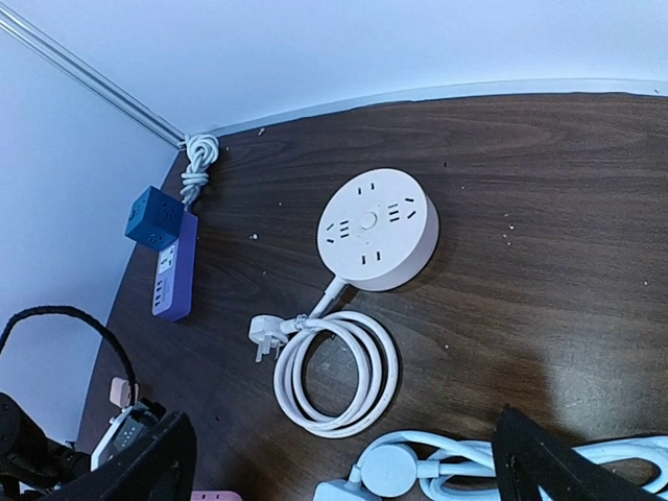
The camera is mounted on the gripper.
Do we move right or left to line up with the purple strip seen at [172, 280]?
Compared with the jaws, the purple strip seen at [172, 280] is off to the left.
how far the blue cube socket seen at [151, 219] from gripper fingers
From the fingertips, the distance to the blue cube socket seen at [151, 219] comes to 413 mm.
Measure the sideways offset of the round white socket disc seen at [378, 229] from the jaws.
The lateral move that lines the hand up with the round white socket disc seen at [378, 229] is 28 mm right.
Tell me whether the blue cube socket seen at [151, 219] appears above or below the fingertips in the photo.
In the photo, the blue cube socket seen at [151, 219] is above the fingertips.
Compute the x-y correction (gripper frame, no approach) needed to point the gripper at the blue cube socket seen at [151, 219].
To center the blue cube socket seen at [151, 219] on the tool axis, the gripper moves 245 mm left and 45 mm down.
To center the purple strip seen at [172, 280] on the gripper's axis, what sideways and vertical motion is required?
To line the gripper up with the purple strip seen at [172, 280] in its own frame, it should move 216 mm left and 118 mm down.
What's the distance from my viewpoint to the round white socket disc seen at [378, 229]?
The round white socket disc seen at [378, 229] is at a depth of 276 mm.
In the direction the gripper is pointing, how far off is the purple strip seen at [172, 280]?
The purple strip seen at [172, 280] lies ahead of the gripper tips, along the gripper axis, by 304 mm.
